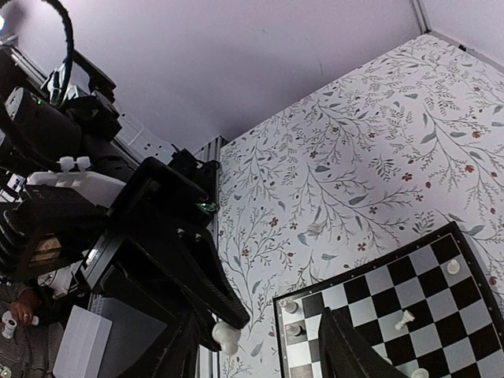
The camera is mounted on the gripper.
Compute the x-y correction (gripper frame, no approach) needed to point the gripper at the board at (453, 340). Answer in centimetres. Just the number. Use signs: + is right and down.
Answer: [21.6, 14.9]
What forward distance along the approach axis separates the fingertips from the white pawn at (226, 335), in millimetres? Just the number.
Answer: 19
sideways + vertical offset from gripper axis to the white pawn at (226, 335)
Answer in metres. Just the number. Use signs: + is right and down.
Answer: [-0.015, 0.037]
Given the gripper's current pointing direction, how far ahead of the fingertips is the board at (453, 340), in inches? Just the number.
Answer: 1.9
